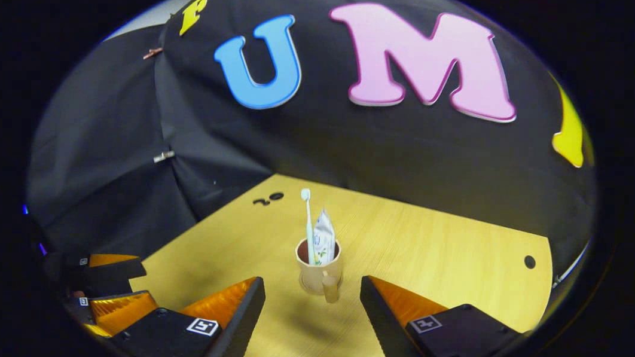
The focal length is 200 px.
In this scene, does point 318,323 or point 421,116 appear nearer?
point 318,323

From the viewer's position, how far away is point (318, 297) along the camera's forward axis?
0.919 ft

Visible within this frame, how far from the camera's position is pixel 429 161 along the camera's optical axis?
39.3cm

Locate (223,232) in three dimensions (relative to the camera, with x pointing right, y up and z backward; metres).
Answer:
(-0.287, -0.182, -0.518)

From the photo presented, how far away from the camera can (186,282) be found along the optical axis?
346 mm

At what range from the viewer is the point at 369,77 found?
0.342m

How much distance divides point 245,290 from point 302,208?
46.1cm

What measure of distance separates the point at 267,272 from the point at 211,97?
2.288 feet

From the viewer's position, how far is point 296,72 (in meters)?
0.408

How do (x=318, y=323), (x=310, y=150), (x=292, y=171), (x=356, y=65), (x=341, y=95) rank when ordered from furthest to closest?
(x=292, y=171), (x=310, y=150), (x=341, y=95), (x=356, y=65), (x=318, y=323)

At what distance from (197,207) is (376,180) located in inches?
35.66

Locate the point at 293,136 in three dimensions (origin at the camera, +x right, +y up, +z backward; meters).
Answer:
(-0.070, 0.143, -0.563)

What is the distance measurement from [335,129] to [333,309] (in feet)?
1.478

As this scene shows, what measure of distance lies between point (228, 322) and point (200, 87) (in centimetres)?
82.7

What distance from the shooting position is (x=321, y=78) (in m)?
0.396

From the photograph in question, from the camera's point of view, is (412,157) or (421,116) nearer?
(421,116)

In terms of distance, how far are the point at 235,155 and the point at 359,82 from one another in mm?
607

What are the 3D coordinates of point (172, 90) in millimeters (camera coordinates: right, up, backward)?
(-681, 506, -632)

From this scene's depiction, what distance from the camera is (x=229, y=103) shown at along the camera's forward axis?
1.906 feet

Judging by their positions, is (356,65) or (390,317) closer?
(390,317)

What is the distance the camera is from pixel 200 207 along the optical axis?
0.889 metres

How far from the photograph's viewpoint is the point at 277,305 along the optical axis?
0.271 m

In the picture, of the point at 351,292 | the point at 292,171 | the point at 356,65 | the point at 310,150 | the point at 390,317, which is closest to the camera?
the point at 390,317
